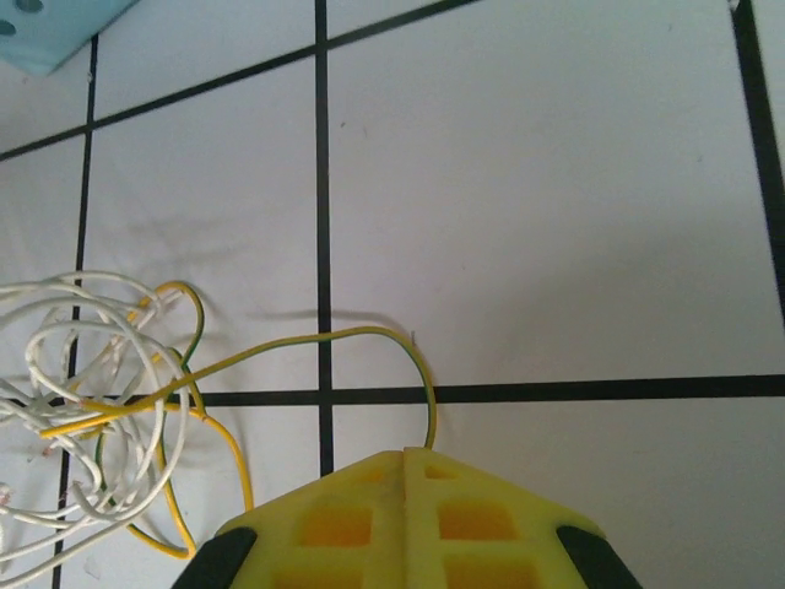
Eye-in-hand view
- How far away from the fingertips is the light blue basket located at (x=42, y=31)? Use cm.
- around 19.9 cm
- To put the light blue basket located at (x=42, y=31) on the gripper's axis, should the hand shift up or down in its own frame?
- up
